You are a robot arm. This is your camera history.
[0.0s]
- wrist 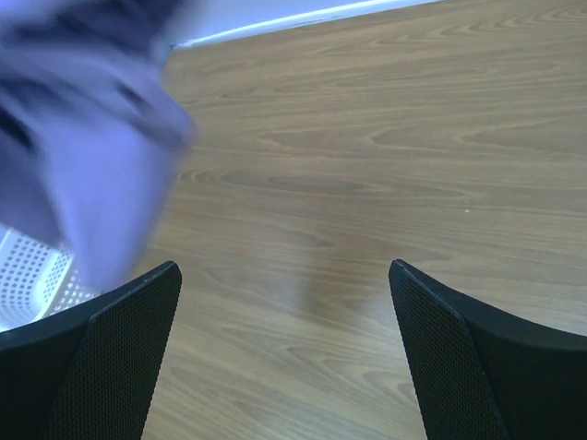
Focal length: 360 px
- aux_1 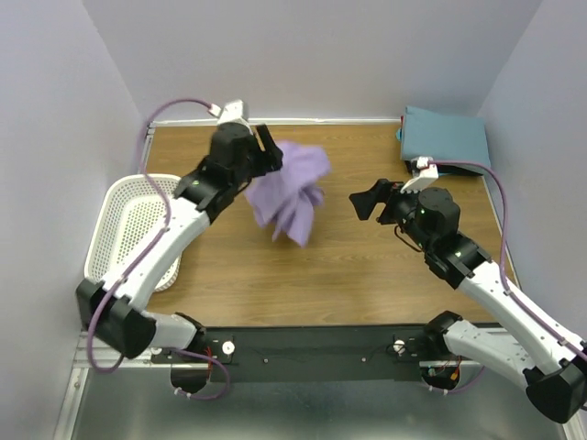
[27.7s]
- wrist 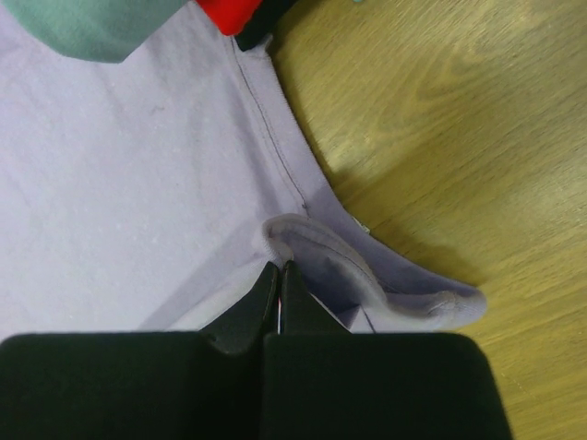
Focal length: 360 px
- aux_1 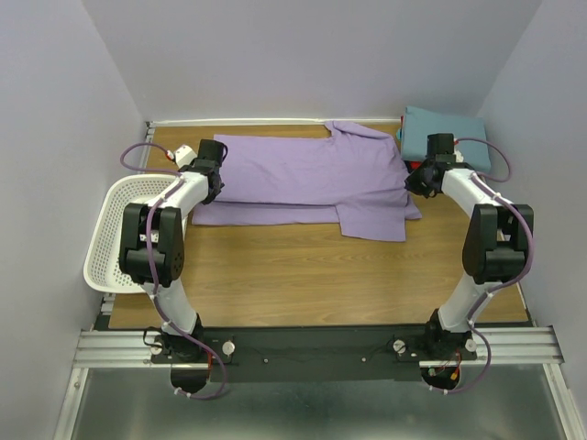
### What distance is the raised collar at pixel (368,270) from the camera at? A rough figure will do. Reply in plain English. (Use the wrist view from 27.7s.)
Close to 7 in.

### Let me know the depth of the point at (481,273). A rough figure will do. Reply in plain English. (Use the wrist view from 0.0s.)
It's roughly 14 in from the lens.

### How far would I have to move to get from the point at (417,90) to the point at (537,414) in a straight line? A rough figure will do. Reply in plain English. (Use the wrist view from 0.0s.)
It comes to 19 in.

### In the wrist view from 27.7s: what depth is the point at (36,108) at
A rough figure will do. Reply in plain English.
I'd say 10 in.

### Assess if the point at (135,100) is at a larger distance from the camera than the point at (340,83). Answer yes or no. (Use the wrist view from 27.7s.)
Yes.

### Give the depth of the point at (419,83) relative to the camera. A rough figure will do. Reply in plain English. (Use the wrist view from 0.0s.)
Approximately 19 in.

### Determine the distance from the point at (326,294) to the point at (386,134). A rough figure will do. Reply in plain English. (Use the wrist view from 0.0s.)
Around 8 in, point to point.

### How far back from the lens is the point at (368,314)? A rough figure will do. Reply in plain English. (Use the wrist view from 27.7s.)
8 in from the camera.

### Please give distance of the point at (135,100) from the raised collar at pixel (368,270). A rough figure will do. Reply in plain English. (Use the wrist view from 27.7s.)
Around 7 in, point to point.

